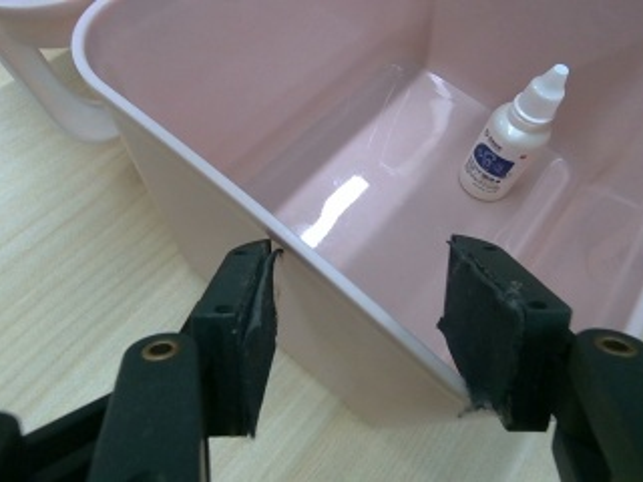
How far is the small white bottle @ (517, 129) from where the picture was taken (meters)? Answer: 0.208 meters
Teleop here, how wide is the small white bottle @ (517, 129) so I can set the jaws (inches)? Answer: 1.1 inches
